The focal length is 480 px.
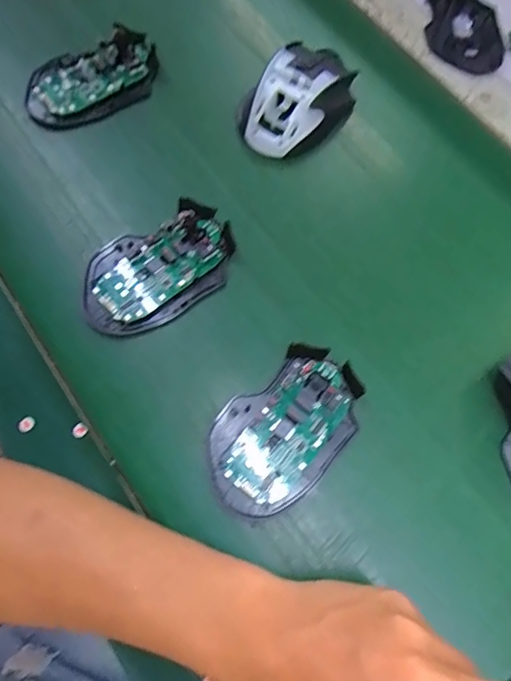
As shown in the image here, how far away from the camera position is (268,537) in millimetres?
292

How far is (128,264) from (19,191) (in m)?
0.19

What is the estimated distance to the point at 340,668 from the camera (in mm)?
202

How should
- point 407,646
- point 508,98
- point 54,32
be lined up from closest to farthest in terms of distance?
point 407,646 < point 508,98 < point 54,32

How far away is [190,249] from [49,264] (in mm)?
307

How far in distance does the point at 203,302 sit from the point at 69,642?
1.050 feet

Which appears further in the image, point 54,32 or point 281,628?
point 54,32

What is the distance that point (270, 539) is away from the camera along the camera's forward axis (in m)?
0.29

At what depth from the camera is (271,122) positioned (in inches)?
15.48

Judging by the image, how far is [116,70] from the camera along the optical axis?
16.01 inches

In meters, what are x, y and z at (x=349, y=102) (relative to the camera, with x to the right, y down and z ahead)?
(0.081, -0.205, 0.414)

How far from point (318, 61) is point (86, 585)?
41.3cm

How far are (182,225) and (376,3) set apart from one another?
12.70 inches

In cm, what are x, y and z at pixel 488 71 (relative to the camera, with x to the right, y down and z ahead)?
(21.3, -24.6, 44.1)

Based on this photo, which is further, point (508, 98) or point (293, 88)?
point (508, 98)

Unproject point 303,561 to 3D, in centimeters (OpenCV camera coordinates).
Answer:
(2.9, 13.3, 28.9)

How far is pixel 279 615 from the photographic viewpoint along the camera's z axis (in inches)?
8.92

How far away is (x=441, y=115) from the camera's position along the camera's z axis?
415 millimetres

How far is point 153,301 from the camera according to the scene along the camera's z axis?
33.5 cm

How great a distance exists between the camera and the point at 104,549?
0.24m

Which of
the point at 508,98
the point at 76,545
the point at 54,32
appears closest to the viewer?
the point at 76,545

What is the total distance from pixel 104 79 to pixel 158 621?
0.40 m

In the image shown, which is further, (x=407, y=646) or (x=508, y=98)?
(x=508, y=98)
